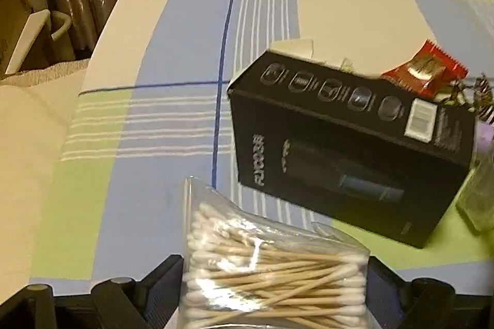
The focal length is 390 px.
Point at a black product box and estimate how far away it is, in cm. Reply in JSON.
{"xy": [348, 147], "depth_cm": 18.3}
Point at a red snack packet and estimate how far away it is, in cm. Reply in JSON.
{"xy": [431, 68], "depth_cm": 29.4}
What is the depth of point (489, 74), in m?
0.329
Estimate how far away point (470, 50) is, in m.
0.350
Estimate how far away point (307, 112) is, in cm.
18.0
